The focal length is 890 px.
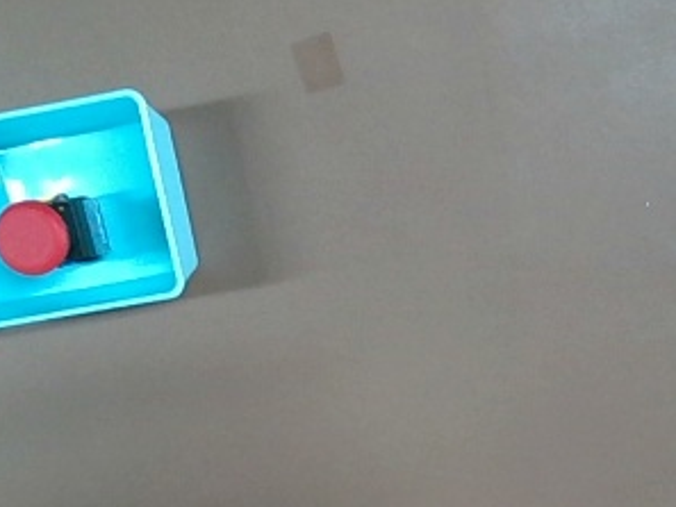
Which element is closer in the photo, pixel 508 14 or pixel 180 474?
pixel 508 14

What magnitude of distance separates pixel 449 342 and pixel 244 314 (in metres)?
0.126

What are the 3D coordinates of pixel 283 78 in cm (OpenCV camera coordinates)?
(-3.1, -10.0, 53.1)

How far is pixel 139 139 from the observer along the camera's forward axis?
1.767 ft

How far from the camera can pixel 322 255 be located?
1.764 feet

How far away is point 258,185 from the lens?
53.7cm

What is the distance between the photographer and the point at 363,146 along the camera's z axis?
1.741ft

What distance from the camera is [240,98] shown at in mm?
534

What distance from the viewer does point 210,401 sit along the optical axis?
549 millimetres

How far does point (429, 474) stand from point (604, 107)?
0.245m

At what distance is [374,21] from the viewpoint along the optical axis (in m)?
0.525

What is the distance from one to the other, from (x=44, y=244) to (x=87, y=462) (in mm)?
164

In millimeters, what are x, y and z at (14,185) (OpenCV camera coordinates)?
(-191, -39, 547)

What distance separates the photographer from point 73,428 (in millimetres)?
555

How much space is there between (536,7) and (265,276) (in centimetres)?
22.1

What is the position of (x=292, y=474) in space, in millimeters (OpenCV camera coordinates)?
(-29, 139, 548)

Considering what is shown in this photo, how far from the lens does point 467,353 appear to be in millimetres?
536

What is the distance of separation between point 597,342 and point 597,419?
0.161 feet

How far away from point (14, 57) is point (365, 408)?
29.0 cm
